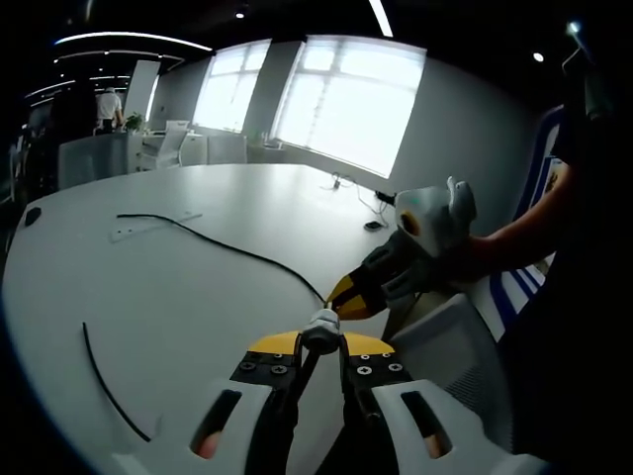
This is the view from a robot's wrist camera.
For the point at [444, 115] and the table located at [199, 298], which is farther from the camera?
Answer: the point at [444, 115]
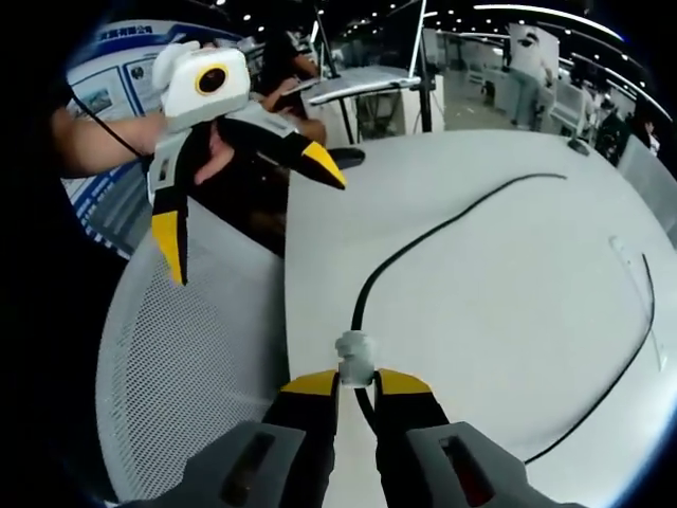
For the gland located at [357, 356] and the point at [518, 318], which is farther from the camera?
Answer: the point at [518, 318]
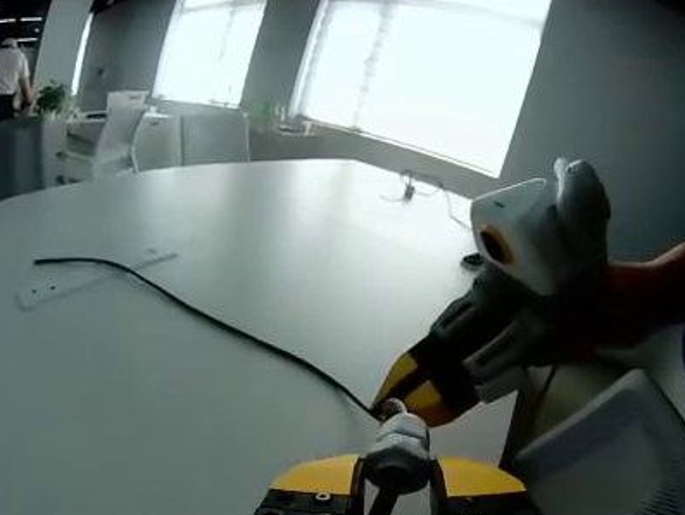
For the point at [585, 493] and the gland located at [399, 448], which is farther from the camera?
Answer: the point at [585, 493]
